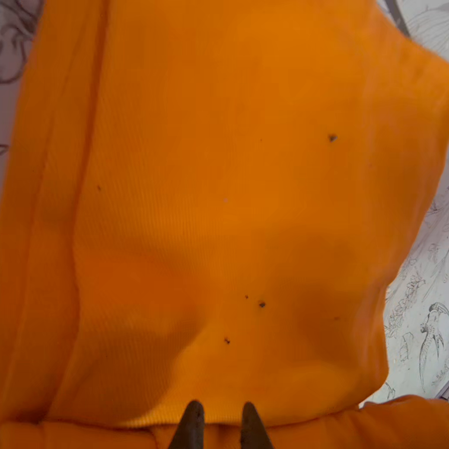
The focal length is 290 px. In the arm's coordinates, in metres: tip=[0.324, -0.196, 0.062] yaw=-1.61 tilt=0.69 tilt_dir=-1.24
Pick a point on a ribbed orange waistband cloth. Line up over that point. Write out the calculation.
Ribbed orange waistband cloth: pixel (233, 135)
Going straight down, the gripper lands at: (180, 373)
Gap right in the image: about 0.023 m
Gap up in the image: about 0.086 m
Image right, in the arm's axes = (cos(yaw), sin(yaw)) = (cos(-1.61), sin(-1.61)) = (-0.039, -0.999)
Image up, in the arm's axes = (-sin(yaw), cos(yaw)) = (0.999, -0.039)
Move = gap right * image right + gap up * image up = 0.023 * (-0.039, -0.999) + 0.086 * (0.999, -0.039) = (0.085, -0.026) m
Goal = tip + move = (0.324, -0.196) + (0.085, -0.026) = (0.409, -0.222) m
Length of the move = sqrt(0.085^2 + (-0.026)^2) = 0.089 m
Already lined up (within 0.02 m)? 0.089 >= 0.02, so no
